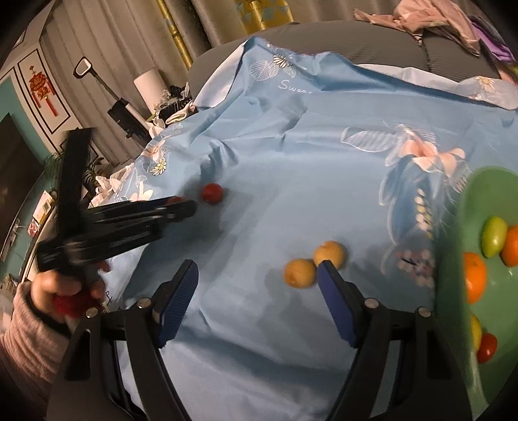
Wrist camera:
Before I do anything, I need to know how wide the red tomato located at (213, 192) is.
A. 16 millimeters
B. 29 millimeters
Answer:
B
